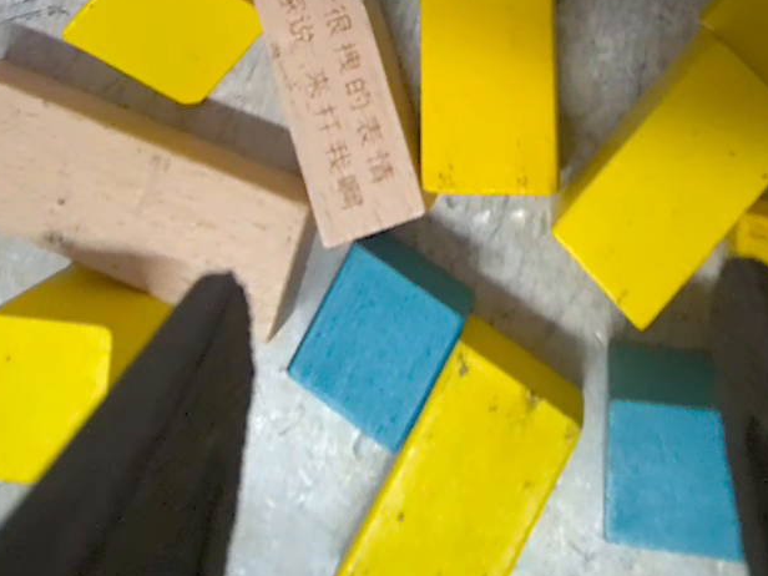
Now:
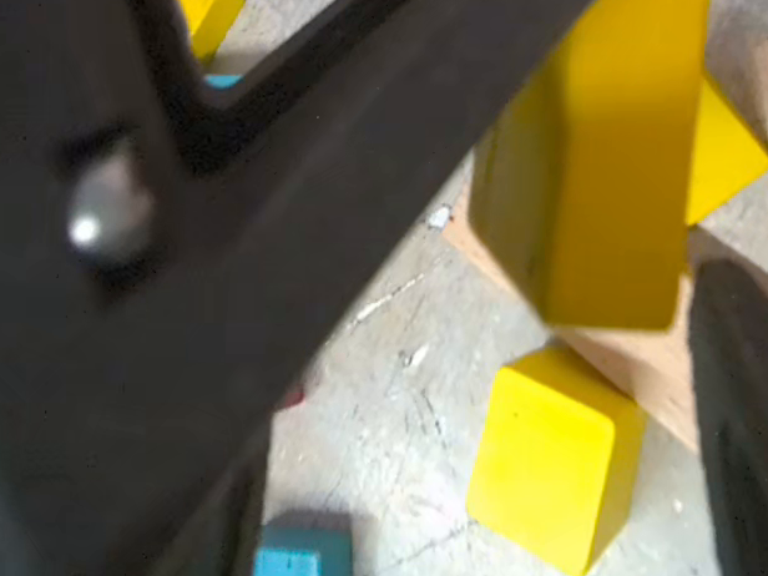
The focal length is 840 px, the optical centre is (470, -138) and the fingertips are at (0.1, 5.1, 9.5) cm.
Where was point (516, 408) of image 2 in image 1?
[8, 350]
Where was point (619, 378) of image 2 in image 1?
[133, 278]
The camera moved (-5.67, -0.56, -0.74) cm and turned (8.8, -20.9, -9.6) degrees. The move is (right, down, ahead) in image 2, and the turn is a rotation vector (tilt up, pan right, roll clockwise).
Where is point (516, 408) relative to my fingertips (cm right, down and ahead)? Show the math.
Same point in image 1: (8, 350)
Lens distortion: small
Corrected for the turn = (8, 350) rotated by (-8.8, 20.9, 9.6) degrees = (250, 396)
Disparity in x = 250 − 516 = -266 px
Pixels from centre = 250 − 470 = -220 px
Depth = (focal length × move right − pixels from centre × move ahead) ÷ disparity = (840 × (-5.67) − (-220) × (-0.74)) ÷ (-266) = (-4762.8 − 162.8) ÷ (-266) = -4925.6 ÷ (-266) = 18.5 cm
Right of the camera ≈ 1.0 cm
Down from the camera ≈ 11.2 cm
From the fingertips = (right, down, depth) − fingertips = (1.0, 11.2, 18.5) − (0.1, 5.1, 9.5) = (0.9, 6.1, 9.0) cm
Between the fingers? no
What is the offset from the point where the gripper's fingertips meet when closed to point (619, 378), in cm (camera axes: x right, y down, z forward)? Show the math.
Same point in image 1: (133, 278)
Lens distortion: small
Corrected for the turn = (133, 278) rotated by (-8.8, 20.9, 9.6) degrees = (368, 367)
Disparity in x = 368 − 619 = -251 px
Pixels from centre = 368 − 470 = -102 px
Depth = (focal length × move right − pixels from centre × move ahead) ÷ disparity = (840 × (-5.67) − (-102) × (-0.74)) ÷ (-251) = (-4762.8 − 75.48) ÷ (-251) = -4838.28 ÷ (-251) = 19.3 cm
Right of the camera ≈ 3.4 cm
Down from the camera ≈ 11.1 cm
From the fingertips = (right, down, depth) − fingertips = (3.4, 11.1, 19.3) − (0.1, 5.1, 9.5) = (3.3, 6.0, 9.8) cm
Between the fingers? no
